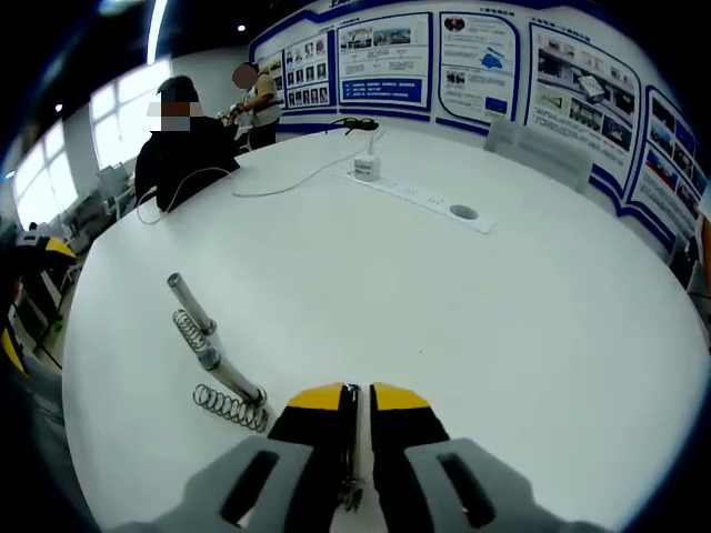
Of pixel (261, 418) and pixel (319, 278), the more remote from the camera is pixel (319, 278).
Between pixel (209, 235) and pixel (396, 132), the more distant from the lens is pixel (396, 132).
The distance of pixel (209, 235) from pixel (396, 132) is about 797 mm.
